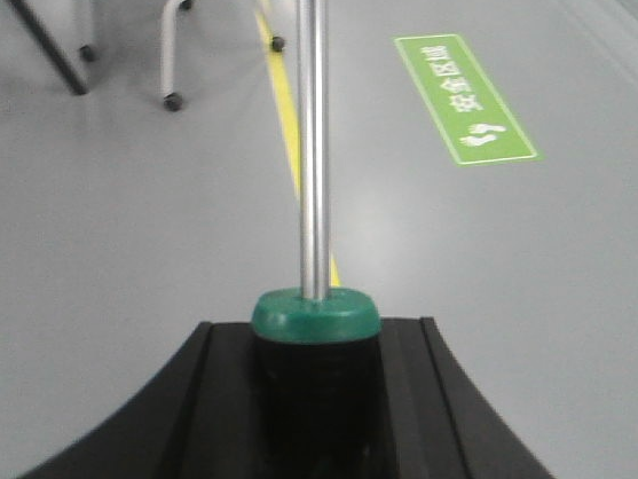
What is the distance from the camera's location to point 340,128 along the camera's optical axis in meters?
1.824

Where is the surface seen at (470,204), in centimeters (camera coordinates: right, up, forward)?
(43.4, 10.1, 162.6)

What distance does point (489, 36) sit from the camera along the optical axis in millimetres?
2252

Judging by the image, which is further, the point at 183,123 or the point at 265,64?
the point at 265,64

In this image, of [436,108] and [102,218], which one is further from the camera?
[436,108]

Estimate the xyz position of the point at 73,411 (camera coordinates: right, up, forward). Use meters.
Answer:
(-0.503, -0.354, 1.187)

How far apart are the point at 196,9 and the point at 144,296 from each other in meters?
1.421

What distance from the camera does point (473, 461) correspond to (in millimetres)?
78

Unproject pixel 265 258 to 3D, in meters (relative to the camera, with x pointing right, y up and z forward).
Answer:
(-0.139, -0.048, 1.466)

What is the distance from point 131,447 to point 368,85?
6.585 feet

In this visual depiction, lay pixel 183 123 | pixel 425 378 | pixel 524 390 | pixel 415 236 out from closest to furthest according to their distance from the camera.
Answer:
pixel 425 378
pixel 524 390
pixel 415 236
pixel 183 123

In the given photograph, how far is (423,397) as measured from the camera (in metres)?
0.092

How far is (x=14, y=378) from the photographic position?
1.227 meters

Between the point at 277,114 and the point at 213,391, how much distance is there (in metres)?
1.826

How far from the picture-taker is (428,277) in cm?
144.7

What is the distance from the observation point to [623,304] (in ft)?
4.700

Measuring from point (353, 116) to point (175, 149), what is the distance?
23.18 inches

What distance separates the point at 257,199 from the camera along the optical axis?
1600mm

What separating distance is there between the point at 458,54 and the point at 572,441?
1475mm

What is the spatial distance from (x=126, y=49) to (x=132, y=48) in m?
0.021

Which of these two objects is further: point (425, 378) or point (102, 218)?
point (102, 218)

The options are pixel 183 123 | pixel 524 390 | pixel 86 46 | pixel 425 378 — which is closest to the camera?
pixel 425 378

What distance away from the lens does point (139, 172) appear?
165.9cm
